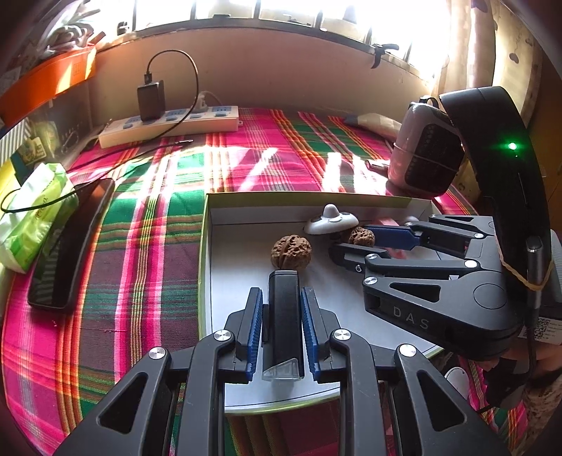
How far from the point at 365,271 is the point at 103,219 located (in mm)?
237

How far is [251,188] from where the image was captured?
221mm

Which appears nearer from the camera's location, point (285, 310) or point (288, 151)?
point (285, 310)

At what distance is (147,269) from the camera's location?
145 millimetres

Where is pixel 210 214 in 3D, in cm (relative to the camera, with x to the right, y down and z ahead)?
(-5.6, -1.9, 16.7)

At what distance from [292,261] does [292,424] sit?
4.29 inches

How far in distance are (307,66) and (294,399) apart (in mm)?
564

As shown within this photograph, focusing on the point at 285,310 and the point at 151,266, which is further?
the point at 151,266

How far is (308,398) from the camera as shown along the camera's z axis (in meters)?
0.105

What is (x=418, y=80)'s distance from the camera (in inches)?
16.21

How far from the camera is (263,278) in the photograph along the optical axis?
156 mm

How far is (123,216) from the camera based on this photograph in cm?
17.2

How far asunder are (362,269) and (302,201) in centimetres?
7.6

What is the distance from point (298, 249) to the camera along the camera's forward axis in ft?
0.490

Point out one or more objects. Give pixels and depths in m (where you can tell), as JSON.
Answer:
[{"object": "green tissue pack", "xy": [32, 214]}, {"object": "phone", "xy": [70, 242]}, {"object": "white smiley-face toy", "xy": [330, 221], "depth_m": 0.162}, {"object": "small heater", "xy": [425, 154], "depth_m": 0.221}, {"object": "loose walnut", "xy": [291, 253], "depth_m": 0.147}]

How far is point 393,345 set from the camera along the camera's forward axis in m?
0.133

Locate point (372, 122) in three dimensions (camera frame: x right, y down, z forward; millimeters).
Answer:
(204, -259, 404)

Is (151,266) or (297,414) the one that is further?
(151,266)
